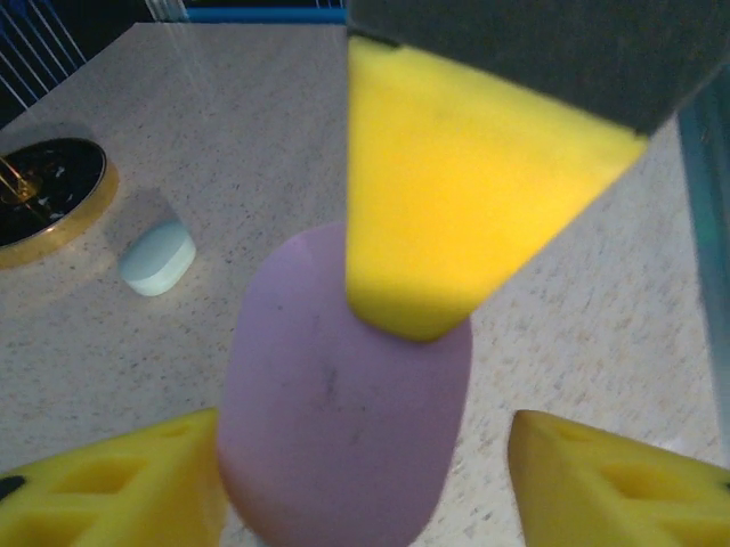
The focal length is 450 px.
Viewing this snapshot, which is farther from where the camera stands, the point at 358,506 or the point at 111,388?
the point at 111,388

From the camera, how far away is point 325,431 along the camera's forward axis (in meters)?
0.073

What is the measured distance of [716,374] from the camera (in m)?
0.242

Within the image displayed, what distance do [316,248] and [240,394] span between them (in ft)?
0.090

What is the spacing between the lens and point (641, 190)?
329 millimetres

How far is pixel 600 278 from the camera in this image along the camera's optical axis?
28.8 cm

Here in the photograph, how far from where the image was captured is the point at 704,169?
350 mm

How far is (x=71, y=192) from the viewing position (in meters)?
0.390

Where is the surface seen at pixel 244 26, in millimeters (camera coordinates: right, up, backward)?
(-165, 338, -604)

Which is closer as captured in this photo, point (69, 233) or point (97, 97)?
point (69, 233)

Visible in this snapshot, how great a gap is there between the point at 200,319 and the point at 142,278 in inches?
1.96

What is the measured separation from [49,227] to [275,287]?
385 mm

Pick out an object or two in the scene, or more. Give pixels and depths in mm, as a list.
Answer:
- pale blue case [155, 258]: 319 mm

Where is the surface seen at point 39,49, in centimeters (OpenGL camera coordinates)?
(-40.5, 27.8, -54.6)

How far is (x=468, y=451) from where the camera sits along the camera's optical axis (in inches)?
9.25

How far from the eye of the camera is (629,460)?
0.065 meters

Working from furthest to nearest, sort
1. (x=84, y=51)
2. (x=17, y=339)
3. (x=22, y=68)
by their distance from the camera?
(x=84, y=51) → (x=22, y=68) → (x=17, y=339)

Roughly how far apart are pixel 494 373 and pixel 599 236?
131mm
